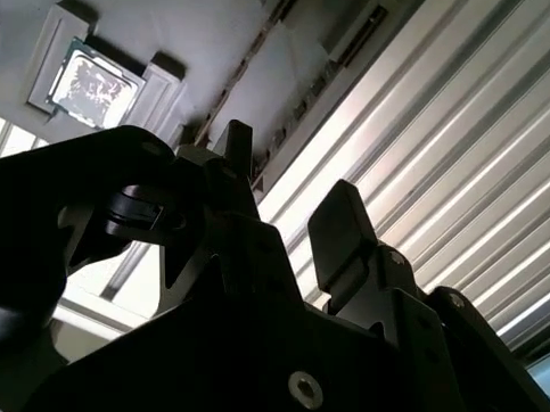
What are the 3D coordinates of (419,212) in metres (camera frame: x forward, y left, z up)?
(0.280, -0.089, -0.004)

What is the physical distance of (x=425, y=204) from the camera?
0.278 meters

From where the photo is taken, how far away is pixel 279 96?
0.230 m

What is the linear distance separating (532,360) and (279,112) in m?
0.291

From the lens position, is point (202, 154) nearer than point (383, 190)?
Yes

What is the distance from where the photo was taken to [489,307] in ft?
1.073

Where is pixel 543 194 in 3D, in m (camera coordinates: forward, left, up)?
(0.277, -0.164, 0.007)

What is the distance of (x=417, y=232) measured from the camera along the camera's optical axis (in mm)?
289

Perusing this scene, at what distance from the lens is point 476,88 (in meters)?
0.239

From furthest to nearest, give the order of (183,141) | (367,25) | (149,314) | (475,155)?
(149,314)
(475,155)
(183,141)
(367,25)

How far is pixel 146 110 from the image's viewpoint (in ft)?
0.727

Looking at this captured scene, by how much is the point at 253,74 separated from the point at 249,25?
0.078ft

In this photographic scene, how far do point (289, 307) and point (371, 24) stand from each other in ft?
0.505

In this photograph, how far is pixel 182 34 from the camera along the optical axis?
21.1cm

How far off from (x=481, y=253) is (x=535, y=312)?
0.257 feet

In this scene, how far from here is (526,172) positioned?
0.268 meters

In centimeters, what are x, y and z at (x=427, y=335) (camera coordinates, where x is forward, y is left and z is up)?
(9.0, -3.0, -2.5)

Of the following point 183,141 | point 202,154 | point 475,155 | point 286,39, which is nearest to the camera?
point 202,154

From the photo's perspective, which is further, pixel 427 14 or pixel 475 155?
pixel 475 155

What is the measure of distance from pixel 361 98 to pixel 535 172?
11.9cm

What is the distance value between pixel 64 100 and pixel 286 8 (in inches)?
4.53

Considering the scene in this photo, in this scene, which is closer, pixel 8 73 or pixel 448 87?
pixel 8 73

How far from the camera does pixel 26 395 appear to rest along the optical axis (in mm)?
61
